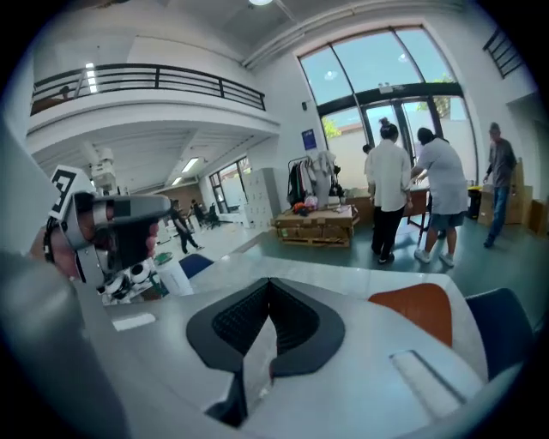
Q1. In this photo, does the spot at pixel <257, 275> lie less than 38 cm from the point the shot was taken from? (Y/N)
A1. N

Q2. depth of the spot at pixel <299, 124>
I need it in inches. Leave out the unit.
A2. 101.3

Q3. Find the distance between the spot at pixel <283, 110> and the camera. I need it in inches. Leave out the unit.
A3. 103.8

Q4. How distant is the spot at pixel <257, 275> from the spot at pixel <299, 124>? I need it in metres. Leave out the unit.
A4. 3.167

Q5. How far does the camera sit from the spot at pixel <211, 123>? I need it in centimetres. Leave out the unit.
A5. 167.8

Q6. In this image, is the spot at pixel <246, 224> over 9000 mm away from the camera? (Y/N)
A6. N

